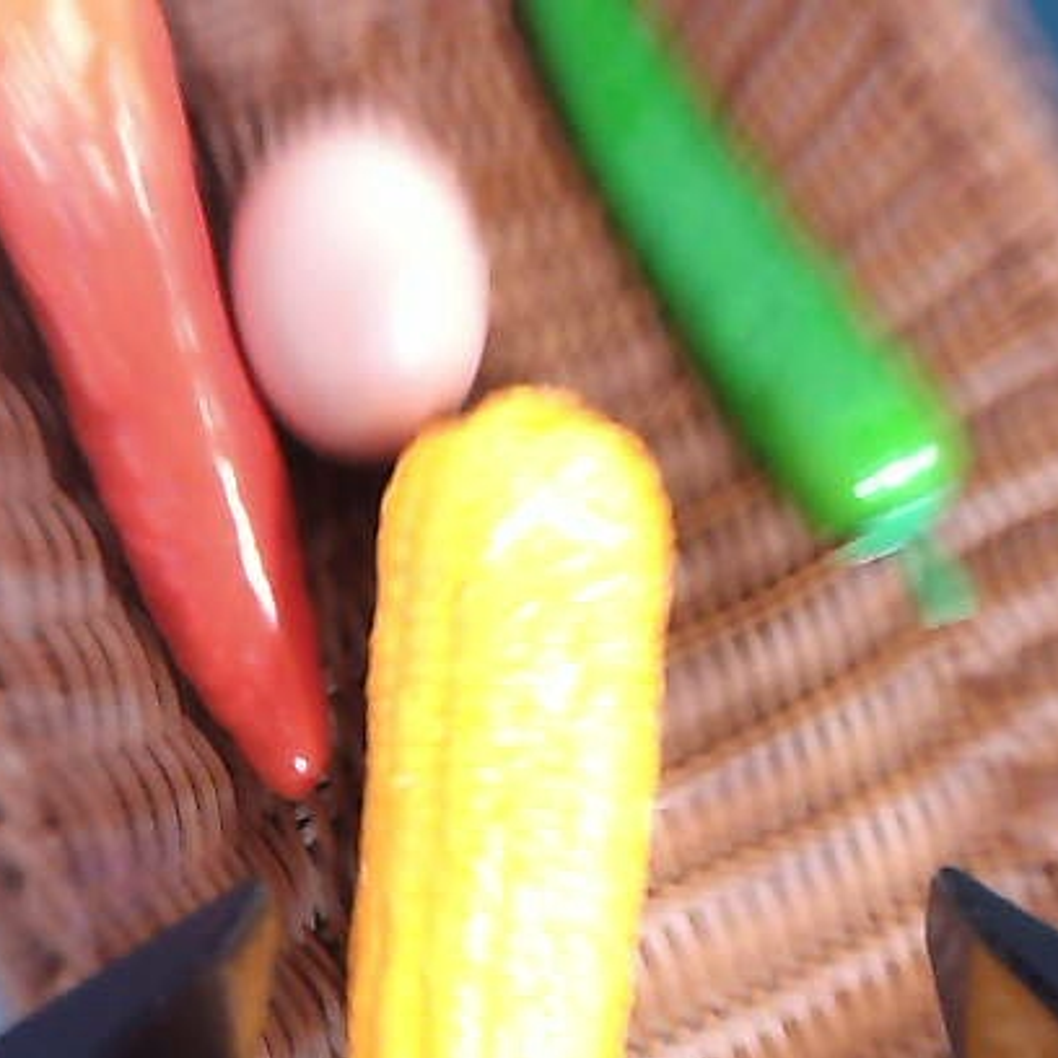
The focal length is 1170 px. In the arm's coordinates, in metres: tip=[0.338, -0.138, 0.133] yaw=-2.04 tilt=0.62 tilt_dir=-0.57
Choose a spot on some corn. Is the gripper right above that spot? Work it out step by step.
Corn: at (525, 530)
Going straight down, the gripper lands at: (589, 913)
Gap right in the picture ≈ -0.010 m
Gap up in the picture ≈ 0.055 m
Picture right, in the arm's axes = (cos(yaw), sin(yaw)) = (cos(-2.04), sin(-2.04)) = (-0.452, -0.892)
Picture up, in the arm's axes = (-sin(yaw), cos(yaw)) = (0.892, -0.452)
Move = gap right × picture right + gap up × picture up = -0.010 × (-0.452, -0.892) + 0.055 × (0.892, -0.452) = (0.054, -0.016) m
Target = tip + move = (0.338, -0.138) + (0.054, -0.016) = (0.392, -0.154) m
Length of the move = √(0.054² + (-0.016)²) = 0.056 m
Lined up (within 0.02 m)? 0.056 ≥ 0.02, so no
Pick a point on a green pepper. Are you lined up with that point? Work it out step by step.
Green pepper: at (825, 395)
Going straight down, the gripper lands at: (589, 913)
Gap right in the picture ≈ 0.041 m
Gap up in the picture ≈ 0.086 m
Picture right, in the arm's axes = (cos(yaw), sin(yaw)) = (cos(-2.04), sin(-2.04)) = (-0.452, -0.892)
Picture up, in the arm's axes = (-sin(yaw), cos(yaw)) = (0.892, -0.452)
Move = gap right × picture right + gap up × picture up = 0.041 × (-0.452, -0.892) + 0.086 × (0.892, -0.452) = (0.058, -0.075) m
Target = tip + move = (0.338, -0.138) + (0.058, -0.075) = (0.396, -0.213) m
Length of the move = √(0.058² + (-0.075)²) = 0.095 m
Lined up (within 0.02 m)? 0.095 ≥ 0.02, so no
